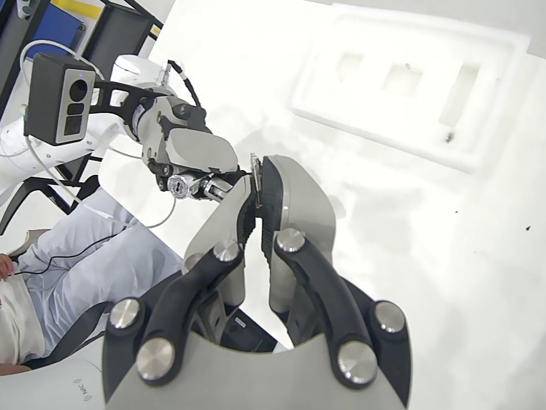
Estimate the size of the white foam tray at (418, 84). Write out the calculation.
Actual size ≈ 30.7 cm
Edges: (314, 42), (503, 106)
Size in pixels = √((503 − 314)² + (106 − 42)²) = 200 px
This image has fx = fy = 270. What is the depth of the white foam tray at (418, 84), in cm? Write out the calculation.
Distance = focal length × actual size / size in pixels = 270 × 30.7 / 200 = 41.4 cm
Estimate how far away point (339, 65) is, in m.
0.461
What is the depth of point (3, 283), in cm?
72.3
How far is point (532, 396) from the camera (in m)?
0.318
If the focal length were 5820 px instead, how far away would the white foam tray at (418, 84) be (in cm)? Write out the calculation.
Distance = focal length × actual size / size in pixels = 5820 × 30.7 / 200 = 893.4 cm
